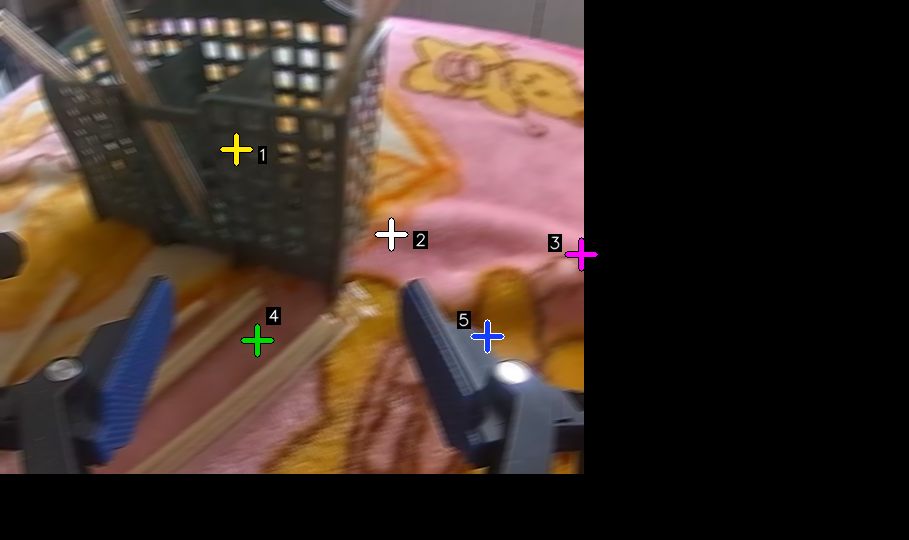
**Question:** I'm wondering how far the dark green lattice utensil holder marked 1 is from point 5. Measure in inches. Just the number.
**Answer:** 6.0

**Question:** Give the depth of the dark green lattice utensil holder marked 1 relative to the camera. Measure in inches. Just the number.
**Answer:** 7.0

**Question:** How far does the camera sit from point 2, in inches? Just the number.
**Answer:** 9.5

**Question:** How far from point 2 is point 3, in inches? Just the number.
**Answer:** 4.6

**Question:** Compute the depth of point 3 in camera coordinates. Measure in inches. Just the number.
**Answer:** 8.2

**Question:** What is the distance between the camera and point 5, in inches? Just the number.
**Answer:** 7.6

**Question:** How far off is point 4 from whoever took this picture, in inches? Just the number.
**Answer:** 8.0

